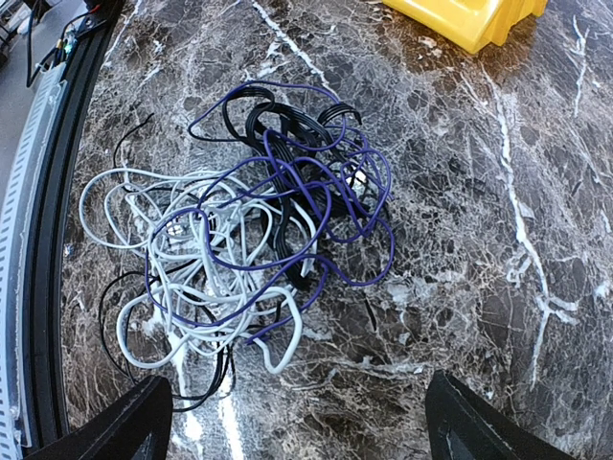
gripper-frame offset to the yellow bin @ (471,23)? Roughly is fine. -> The gripper should go 12 cm to the right, 14 cm up and 15 cm forward.
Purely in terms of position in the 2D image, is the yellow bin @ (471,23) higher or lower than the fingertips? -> The yellow bin @ (471,23) is higher in the 2D image.
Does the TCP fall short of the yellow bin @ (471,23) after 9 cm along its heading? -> yes
